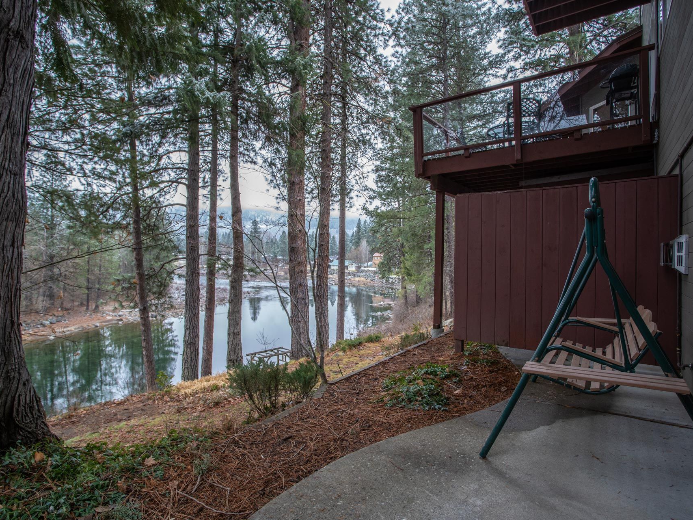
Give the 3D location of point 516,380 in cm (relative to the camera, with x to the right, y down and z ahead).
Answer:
(160, 113, 338)

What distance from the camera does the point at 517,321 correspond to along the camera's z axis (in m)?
3.63

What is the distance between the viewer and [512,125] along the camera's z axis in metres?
4.69

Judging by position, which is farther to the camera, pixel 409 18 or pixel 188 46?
pixel 409 18

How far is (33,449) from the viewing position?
195cm

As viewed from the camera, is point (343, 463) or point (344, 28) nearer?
point (343, 463)

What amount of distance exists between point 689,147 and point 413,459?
2.79 m

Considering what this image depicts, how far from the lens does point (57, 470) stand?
72.2 inches

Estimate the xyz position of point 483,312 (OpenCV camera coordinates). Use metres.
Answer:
(1.45, 0.56, 3.80)

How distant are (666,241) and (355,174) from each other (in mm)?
5170

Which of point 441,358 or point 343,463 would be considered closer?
point 343,463

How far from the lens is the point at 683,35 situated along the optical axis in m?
2.68

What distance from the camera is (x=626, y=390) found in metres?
3.24

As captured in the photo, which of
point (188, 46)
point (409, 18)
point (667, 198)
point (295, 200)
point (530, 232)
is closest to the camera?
point (667, 198)

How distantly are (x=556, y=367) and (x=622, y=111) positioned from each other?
173 inches

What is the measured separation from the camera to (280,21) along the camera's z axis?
7402mm

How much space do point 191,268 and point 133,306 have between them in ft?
6.67

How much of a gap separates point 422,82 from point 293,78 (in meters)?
6.15

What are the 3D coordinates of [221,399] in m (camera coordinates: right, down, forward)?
(-1.68, 1.85, 4.64)

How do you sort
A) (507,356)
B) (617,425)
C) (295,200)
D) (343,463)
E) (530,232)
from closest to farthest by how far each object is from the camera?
(343,463) < (617,425) < (530,232) < (507,356) < (295,200)

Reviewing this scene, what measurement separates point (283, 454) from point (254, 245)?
7.71 ft

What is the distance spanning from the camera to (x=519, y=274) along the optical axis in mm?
3623

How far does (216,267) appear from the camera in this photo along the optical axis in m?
8.14
